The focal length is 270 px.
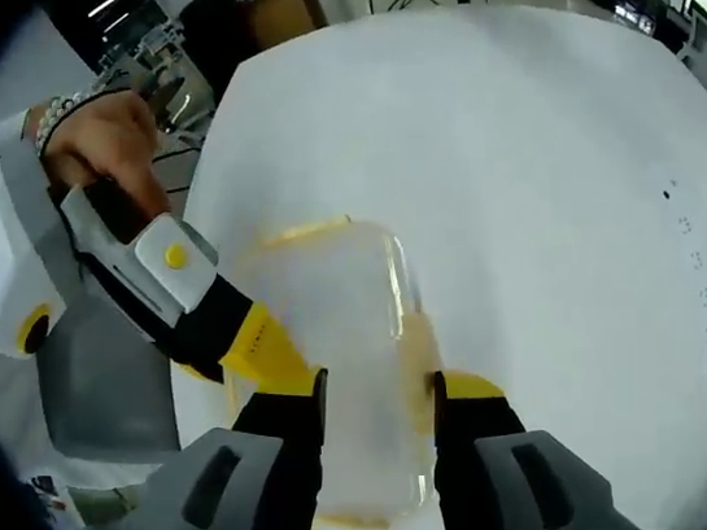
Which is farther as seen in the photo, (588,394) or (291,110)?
(291,110)

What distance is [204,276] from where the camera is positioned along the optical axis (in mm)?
85

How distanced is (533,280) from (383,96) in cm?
25.2

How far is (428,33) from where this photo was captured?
1.004ft

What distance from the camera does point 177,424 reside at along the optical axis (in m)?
0.223

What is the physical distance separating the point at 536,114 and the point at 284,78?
1.181 feet

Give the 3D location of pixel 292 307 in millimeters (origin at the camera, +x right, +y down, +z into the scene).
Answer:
(-51, 36, 224)

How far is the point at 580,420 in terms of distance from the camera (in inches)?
5.09

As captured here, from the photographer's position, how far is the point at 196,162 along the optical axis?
0.357 m

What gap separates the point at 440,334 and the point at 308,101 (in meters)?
0.313

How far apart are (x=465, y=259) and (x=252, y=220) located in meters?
0.205

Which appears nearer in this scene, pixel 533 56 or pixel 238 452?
pixel 238 452

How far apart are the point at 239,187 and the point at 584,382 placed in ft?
1.261

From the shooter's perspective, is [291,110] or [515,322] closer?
[515,322]

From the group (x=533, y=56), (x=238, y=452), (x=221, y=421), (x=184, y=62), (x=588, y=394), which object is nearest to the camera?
(x=238, y=452)

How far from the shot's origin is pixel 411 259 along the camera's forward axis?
20.8 centimetres

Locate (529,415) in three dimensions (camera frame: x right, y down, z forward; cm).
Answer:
(12.4, 11.2, 14.7)

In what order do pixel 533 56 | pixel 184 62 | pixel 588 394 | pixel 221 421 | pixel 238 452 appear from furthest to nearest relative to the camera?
pixel 184 62 → pixel 533 56 → pixel 221 421 → pixel 588 394 → pixel 238 452

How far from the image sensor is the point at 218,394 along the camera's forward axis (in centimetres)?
22.0

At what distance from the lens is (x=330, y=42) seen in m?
0.361

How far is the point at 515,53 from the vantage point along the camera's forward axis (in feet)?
0.818

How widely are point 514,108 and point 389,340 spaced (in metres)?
0.268

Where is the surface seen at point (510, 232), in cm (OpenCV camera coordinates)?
(12.3, -2.5, 19.1)
